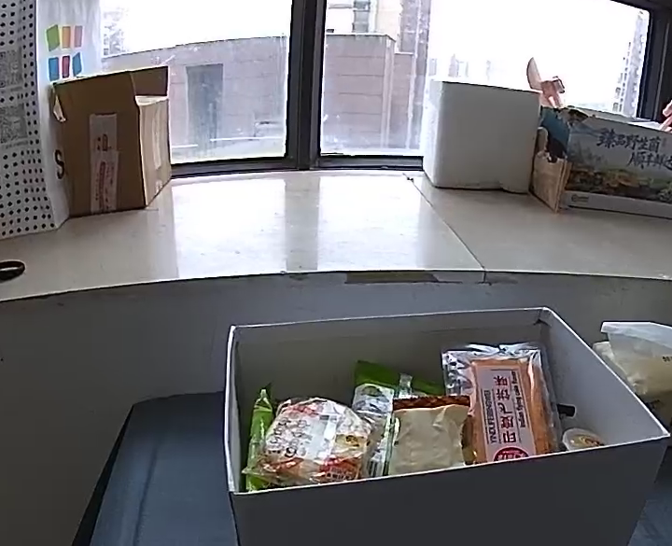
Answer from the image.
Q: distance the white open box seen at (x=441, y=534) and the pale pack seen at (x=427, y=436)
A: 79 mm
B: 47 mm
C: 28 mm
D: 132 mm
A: A
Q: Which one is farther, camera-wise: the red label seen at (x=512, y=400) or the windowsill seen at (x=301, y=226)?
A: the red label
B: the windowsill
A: B
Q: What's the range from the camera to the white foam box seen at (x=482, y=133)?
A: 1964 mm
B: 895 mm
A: B
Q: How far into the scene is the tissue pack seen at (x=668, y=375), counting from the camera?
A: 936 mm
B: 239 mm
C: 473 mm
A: C
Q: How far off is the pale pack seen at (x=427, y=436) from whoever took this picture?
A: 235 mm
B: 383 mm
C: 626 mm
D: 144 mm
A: B
